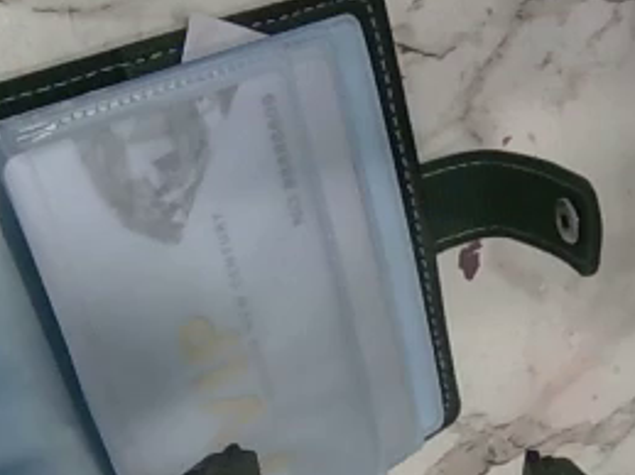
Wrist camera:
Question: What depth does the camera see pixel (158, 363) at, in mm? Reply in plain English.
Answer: 173 mm from the camera.

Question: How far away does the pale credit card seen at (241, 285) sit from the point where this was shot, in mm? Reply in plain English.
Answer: The depth is 181 mm.

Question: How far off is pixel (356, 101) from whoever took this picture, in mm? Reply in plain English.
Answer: Roughly 194 mm from the viewpoint.

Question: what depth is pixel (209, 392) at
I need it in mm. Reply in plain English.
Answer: 179 mm.

